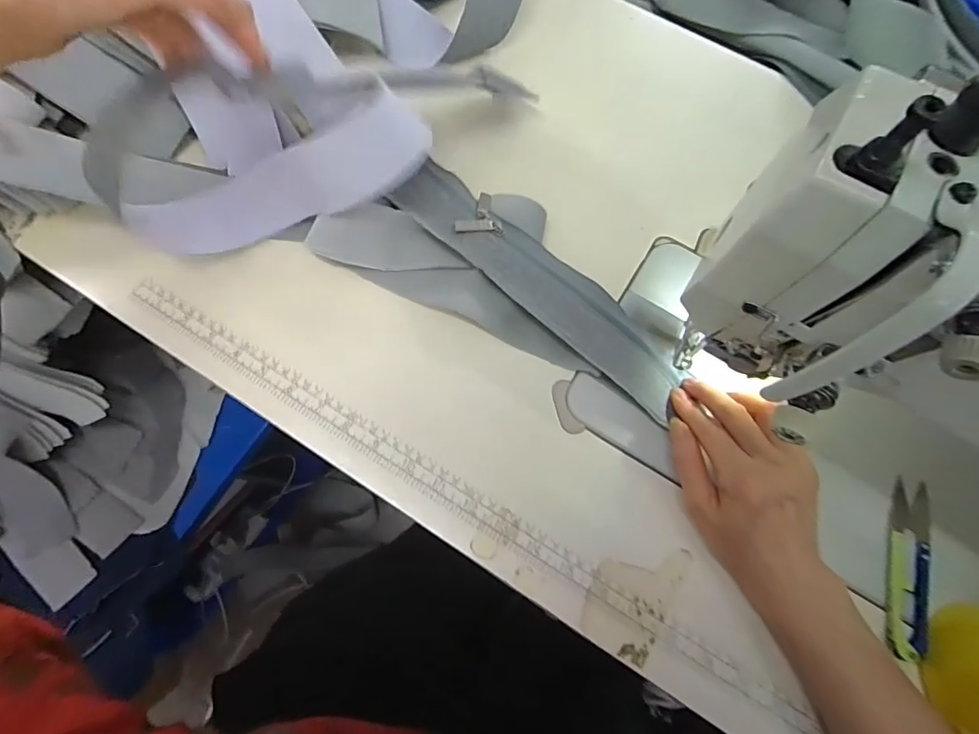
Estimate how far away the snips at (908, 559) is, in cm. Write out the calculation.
Edges: (918, 483), (911, 662)
Actual span ≈ 11.9 cm
Apparent span = √((918 − 911)² + (662 − 483)²) = 179 px
Focal length ≈ 480 px
Depth = focal length × actual span / apparent span = 480 × 11.9 / 179 = 31.9 cm
